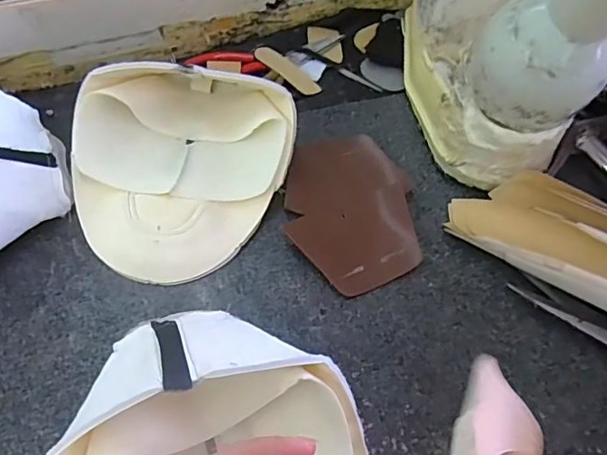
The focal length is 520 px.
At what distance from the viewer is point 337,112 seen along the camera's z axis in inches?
19.44

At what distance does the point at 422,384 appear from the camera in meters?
0.359

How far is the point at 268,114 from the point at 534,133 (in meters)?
0.202

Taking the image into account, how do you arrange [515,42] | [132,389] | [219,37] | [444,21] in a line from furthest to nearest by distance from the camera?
1. [219,37]
2. [444,21]
3. [515,42]
4. [132,389]

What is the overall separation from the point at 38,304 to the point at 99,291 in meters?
0.044

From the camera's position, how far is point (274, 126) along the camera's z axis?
1.397ft

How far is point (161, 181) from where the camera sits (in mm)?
419

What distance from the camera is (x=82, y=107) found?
0.420m

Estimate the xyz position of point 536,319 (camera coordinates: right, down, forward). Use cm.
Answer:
(16.7, 6.7, 38.9)

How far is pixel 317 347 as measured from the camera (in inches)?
14.38

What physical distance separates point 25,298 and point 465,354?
1.054 feet

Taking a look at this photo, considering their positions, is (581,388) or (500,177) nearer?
(581,388)

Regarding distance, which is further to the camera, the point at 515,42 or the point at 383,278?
the point at 383,278

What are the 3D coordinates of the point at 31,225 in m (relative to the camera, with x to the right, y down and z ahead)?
(-0.210, -0.001, 0.385)

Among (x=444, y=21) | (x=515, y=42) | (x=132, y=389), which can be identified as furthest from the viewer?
(x=444, y=21)

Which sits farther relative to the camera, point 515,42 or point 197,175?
point 197,175

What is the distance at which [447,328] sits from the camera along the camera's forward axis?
15.09 inches

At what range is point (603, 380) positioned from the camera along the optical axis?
1.216ft

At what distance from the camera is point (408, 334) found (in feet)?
1.242

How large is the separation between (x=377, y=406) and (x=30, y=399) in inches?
9.14

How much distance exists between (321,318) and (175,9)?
334 millimetres

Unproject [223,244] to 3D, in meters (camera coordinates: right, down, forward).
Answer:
(-0.062, 0.014, 0.396)

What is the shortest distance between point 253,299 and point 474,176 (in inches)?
8.13
